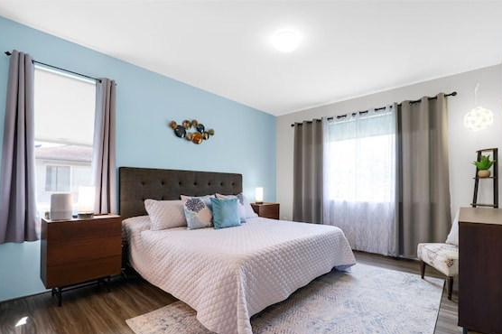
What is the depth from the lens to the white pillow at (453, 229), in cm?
262.5
